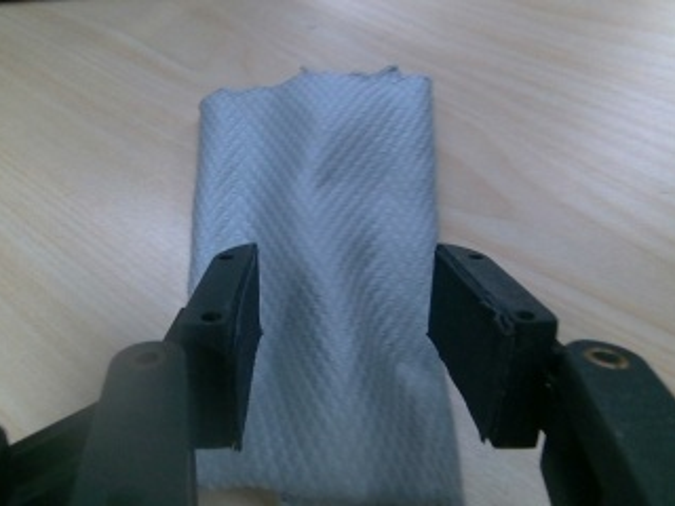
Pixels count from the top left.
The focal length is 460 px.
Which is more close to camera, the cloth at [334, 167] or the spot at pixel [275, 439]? The spot at pixel [275, 439]
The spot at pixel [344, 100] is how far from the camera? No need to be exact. 0.15 metres
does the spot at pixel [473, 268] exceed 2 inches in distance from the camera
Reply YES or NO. YES
